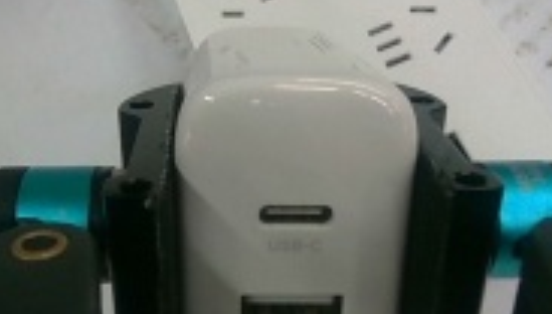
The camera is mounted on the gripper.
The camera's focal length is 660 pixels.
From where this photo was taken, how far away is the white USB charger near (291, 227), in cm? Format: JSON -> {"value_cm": 9.6}
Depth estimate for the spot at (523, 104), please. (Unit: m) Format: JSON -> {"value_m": 0.184}
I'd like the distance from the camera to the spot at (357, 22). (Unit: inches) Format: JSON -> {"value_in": 8.0}
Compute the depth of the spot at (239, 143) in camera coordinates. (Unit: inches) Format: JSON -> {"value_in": 3.6}
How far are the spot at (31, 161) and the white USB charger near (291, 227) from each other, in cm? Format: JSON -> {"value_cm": 17.3}
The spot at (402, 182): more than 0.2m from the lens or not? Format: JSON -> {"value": false}
